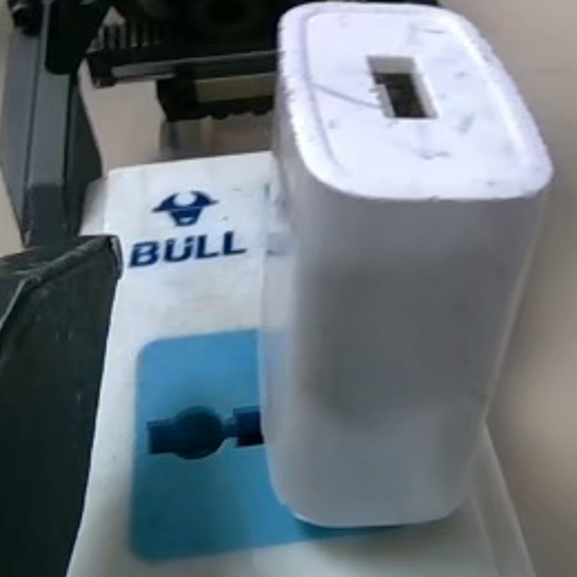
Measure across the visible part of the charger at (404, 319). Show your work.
Actual span ≈ 6.1 cm
Endpoints: (394, 525), (421, 4)
Span in the image = √((421 - 394)² + (525 - 4)²) = 522 px
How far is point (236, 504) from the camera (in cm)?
10.3
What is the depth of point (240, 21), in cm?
19.2
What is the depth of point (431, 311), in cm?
8.3
